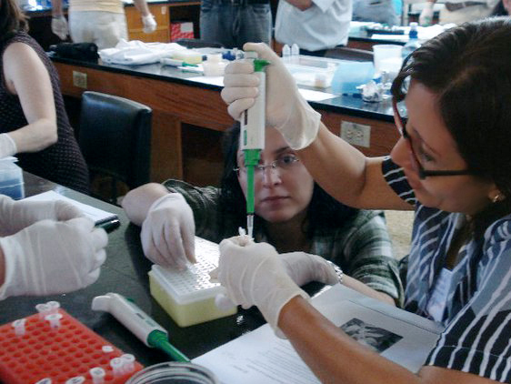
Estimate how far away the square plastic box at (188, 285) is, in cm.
95.8
